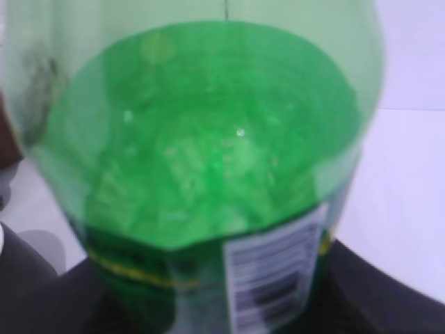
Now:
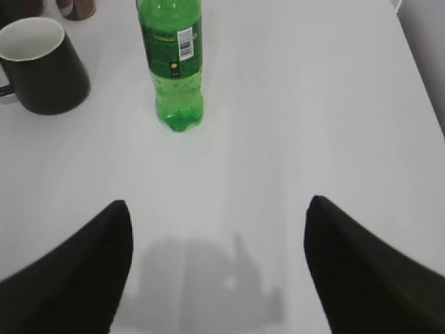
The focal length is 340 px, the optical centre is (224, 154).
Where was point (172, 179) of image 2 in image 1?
out of view
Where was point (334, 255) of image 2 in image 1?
on the gripper
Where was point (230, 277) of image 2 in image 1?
out of view
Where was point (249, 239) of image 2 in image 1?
out of view
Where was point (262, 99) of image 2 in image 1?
out of view
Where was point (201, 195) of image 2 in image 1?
out of view
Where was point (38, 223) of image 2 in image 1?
out of view
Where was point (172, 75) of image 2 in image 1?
out of view
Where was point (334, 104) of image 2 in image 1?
out of view
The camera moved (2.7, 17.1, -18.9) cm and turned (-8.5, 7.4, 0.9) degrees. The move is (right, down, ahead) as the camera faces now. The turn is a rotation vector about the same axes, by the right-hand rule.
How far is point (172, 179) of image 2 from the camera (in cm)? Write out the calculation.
In image 1: out of view, so can't triangulate
Estimated depth ≈ 37.2 cm
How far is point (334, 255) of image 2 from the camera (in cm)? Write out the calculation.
In image 1: it moves with the camera, so can't triangulate
Estimated depth ≈ 9.9 cm
